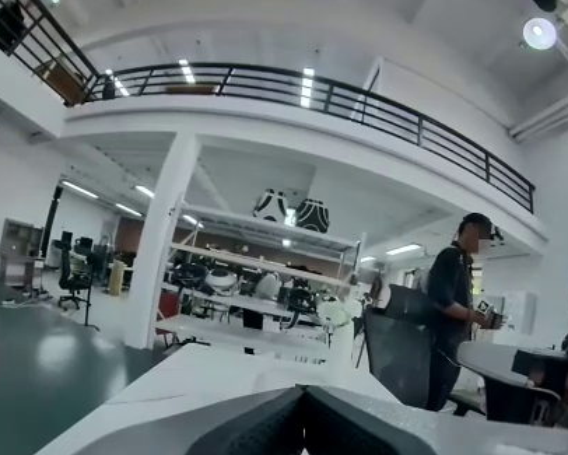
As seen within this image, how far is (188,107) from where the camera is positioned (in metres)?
2.17

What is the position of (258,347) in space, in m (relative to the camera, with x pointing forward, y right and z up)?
(1.862, -0.280, -1.181)

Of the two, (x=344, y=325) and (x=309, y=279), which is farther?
(x=309, y=279)

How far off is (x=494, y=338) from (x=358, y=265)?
2.73 m

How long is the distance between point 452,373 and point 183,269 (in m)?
2.33

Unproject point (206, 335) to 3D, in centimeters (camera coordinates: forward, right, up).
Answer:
(188.1, -80.8, -104.8)

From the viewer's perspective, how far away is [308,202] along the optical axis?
2.20 metres

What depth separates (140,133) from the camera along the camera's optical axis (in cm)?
227.9

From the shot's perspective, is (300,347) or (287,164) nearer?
(300,347)

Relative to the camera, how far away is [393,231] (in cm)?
375.6

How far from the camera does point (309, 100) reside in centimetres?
255.0

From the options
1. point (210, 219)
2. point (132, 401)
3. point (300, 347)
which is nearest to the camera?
point (132, 401)

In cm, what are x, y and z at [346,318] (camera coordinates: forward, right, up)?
(52.7, 17.2, -24.9)

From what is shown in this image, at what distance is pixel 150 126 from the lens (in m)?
2.23

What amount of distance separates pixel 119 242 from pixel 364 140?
647.8 centimetres

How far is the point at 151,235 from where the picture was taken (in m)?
1.94

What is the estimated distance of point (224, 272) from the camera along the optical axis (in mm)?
2049

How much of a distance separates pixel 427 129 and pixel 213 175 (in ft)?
11.18

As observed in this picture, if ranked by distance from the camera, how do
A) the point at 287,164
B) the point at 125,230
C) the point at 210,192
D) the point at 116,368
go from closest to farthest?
1. the point at 116,368
2. the point at 287,164
3. the point at 210,192
4. the point at 125,230

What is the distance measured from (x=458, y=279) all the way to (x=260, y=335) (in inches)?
79.86

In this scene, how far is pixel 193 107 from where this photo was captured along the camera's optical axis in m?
2.17

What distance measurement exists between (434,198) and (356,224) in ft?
6.82

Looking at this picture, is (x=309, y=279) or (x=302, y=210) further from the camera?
(x=302, y=210)
